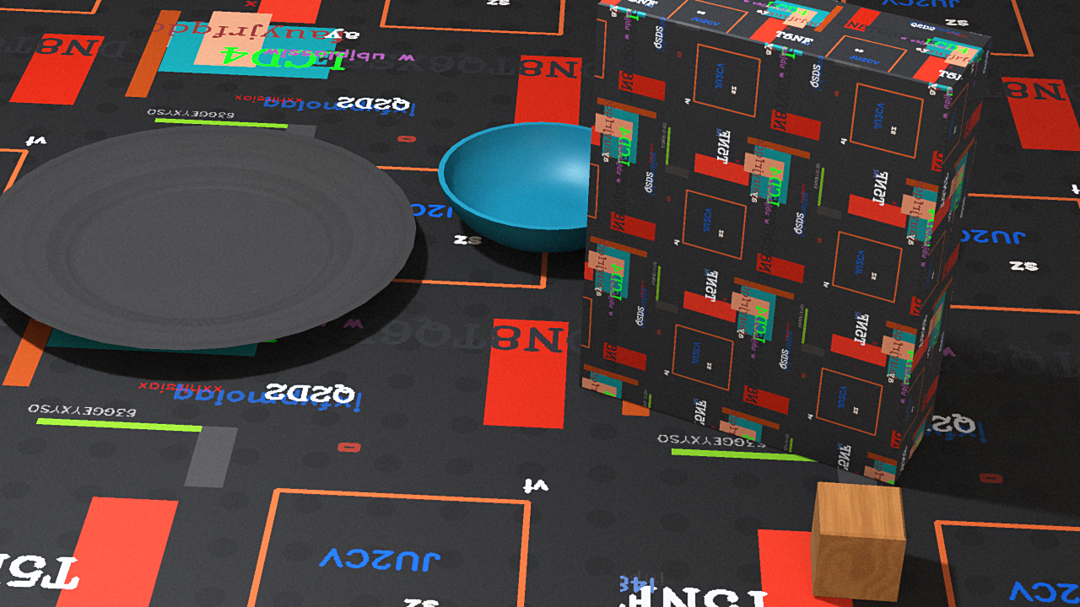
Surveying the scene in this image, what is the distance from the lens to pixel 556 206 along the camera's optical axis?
3.953 ft

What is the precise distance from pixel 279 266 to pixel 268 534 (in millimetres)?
215

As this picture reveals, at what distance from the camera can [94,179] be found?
3.933 ft

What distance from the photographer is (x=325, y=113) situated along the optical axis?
1296mm

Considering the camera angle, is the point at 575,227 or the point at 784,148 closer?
the point at 784,148

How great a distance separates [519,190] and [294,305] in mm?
172

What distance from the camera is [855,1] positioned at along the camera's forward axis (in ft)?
4.752

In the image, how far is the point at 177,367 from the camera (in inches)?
42.20

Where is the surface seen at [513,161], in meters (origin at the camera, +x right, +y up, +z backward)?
(-0.015, 0.079, -1.224)

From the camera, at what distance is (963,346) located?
110.9 centimetres

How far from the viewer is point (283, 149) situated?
1.228m

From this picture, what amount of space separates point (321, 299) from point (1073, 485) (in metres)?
0.378

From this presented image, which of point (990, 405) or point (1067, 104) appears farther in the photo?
point (1067, 104)

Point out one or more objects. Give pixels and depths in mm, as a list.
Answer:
- bowl (522, 185): 1220 mm
- plate (201, 237): 1167 mm

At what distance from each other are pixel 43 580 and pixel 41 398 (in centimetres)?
13.5

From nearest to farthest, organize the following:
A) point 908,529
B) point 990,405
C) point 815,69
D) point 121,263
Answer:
1. point 815,69
2. point 908,529
3. point 990,405
4. point 121,263

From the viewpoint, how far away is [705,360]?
1.025 m

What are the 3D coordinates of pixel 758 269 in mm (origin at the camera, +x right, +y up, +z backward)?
(98, 15, -986)
